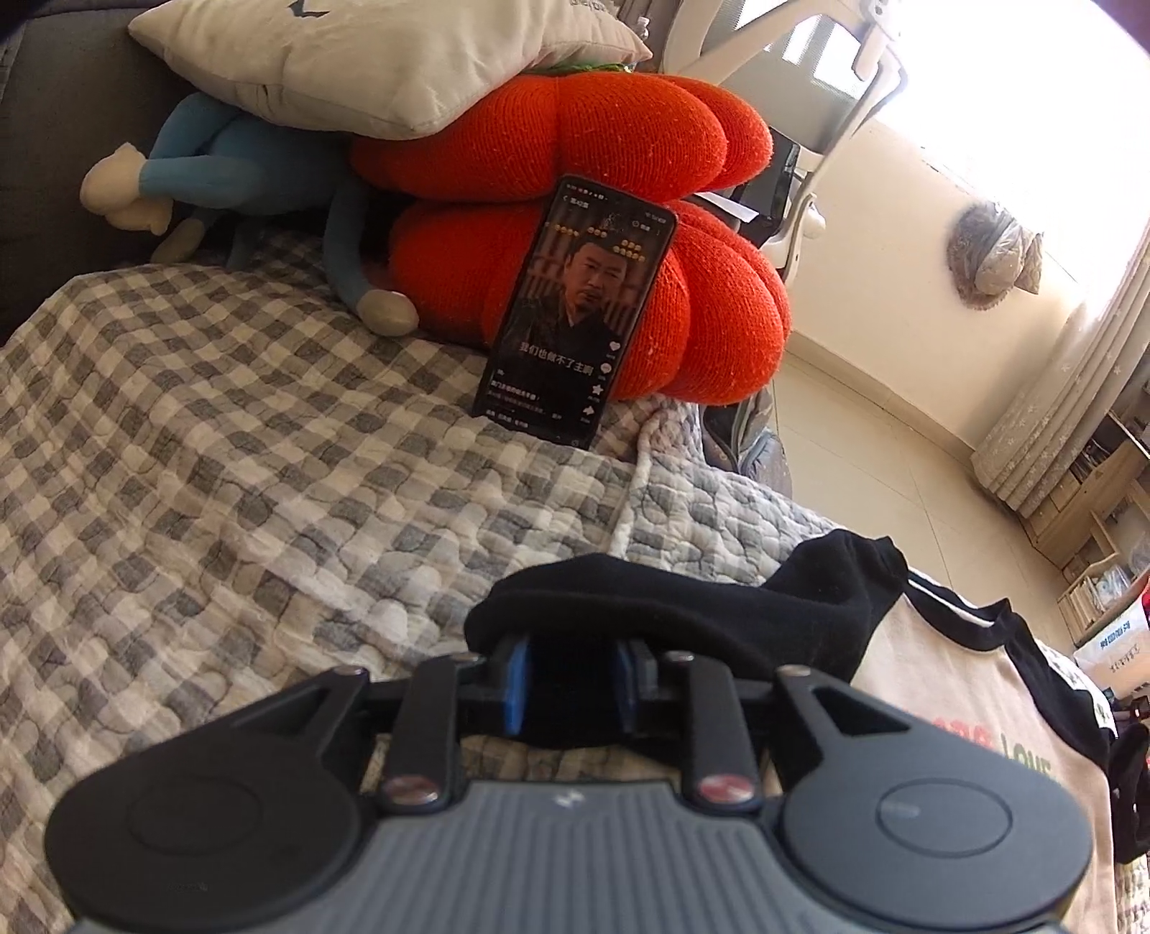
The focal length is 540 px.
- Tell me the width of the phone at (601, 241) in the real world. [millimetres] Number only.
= 74
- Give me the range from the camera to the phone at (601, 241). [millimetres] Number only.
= 285
